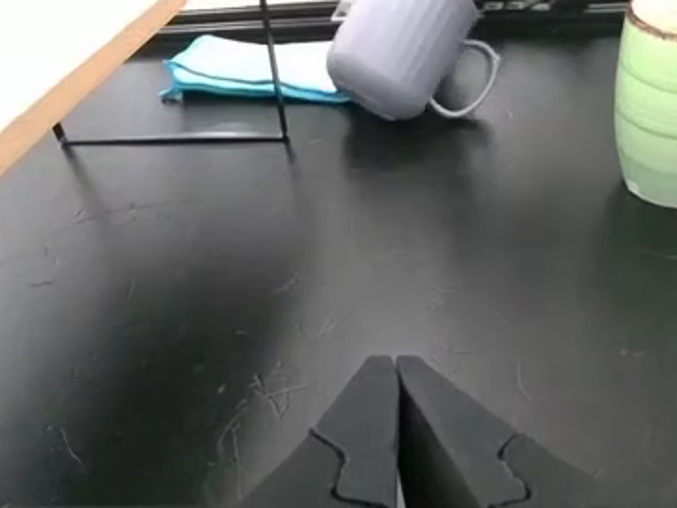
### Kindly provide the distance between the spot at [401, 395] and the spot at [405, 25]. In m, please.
Approx. 0.381 m

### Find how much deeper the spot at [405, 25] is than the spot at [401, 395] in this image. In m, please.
Approx. 0.335 m

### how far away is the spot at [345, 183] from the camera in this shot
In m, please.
Approx. 0.429 m

